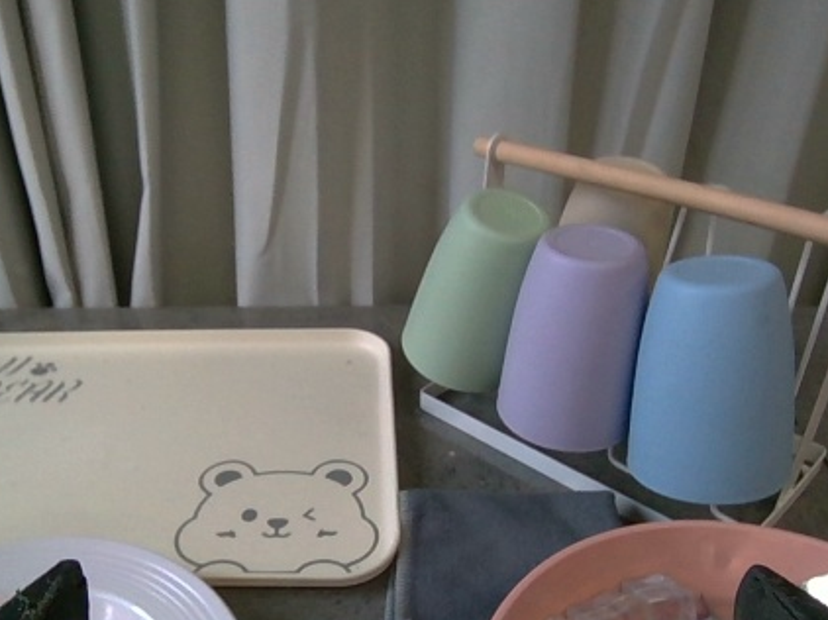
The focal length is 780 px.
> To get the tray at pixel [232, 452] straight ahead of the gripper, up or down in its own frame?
Down
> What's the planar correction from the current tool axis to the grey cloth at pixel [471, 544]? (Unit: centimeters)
5.8 centimeters to the right, 20.4 centimeters down
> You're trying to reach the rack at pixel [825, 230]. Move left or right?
Right
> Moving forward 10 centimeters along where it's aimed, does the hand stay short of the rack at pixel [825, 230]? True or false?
True
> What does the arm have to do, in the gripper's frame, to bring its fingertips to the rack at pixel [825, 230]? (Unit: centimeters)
21.9 centimeters to the right, 4.1 centimeters down, 28.9 centimeters forward
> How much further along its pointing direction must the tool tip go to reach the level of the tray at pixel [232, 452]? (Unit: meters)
0.357 meters
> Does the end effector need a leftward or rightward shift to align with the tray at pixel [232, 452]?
Left
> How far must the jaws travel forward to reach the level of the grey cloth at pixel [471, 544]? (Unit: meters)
0.254 meters
